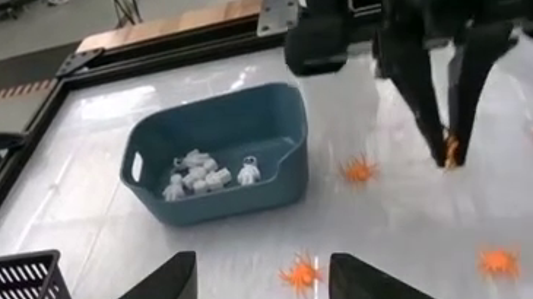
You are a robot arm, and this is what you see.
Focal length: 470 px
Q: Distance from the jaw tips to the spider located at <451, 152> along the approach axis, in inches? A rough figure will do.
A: 7
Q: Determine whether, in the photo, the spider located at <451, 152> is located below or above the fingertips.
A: above
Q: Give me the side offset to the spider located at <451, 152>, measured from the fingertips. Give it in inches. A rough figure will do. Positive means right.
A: 5
